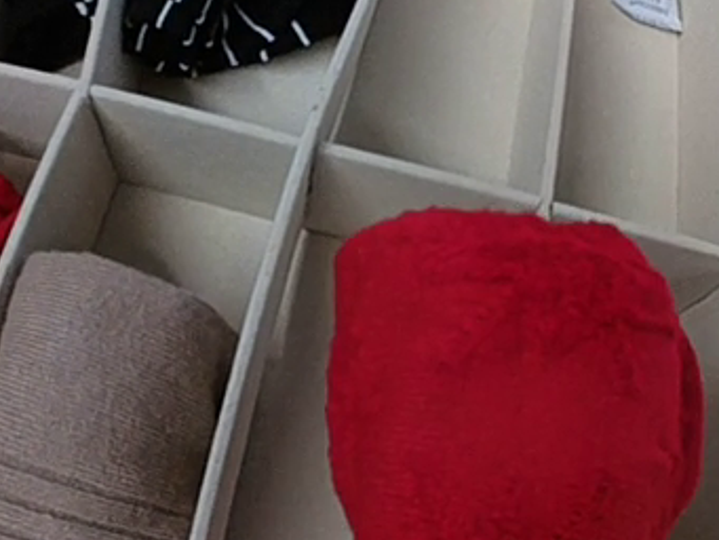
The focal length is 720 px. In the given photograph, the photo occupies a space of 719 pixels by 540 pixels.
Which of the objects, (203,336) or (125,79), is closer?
(203,336)

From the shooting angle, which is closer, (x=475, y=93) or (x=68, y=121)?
(x=68, y=121)

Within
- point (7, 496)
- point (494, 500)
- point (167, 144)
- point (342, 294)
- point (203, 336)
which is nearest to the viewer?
point (494, 500)

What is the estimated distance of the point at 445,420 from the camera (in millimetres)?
72

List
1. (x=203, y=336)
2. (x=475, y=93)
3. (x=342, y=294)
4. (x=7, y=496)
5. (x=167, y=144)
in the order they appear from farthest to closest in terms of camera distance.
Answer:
(x=475, y=93)
(x=167, y=144)
(x=203, y=336)
(x=7, y=496)
(x=342, y=294)

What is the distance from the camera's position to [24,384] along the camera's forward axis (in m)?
0.13

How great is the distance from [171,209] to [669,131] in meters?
0.17

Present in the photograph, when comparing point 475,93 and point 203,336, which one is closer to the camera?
point 203,336

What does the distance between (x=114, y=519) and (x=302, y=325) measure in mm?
86

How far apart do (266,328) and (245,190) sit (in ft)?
0.17

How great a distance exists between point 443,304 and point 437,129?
6.12 inches

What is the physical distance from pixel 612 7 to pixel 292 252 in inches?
6.17

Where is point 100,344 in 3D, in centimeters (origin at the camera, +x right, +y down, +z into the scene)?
(-5.0, 1.5, 13.2)

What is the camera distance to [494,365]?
73 mm

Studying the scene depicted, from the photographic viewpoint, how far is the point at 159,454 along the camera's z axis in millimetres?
132

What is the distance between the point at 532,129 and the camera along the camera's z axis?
19.2 centimetres

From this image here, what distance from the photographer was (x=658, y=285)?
81 mm

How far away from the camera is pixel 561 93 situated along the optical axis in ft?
0.58

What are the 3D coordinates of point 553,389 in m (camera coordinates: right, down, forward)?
(0.020, 0.012, 0.072)

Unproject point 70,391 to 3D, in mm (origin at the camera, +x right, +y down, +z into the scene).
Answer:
(-55, 23, 127)

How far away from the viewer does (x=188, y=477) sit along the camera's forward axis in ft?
0.45

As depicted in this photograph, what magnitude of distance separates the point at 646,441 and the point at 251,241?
15.0 centimetres

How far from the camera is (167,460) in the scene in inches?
5.23
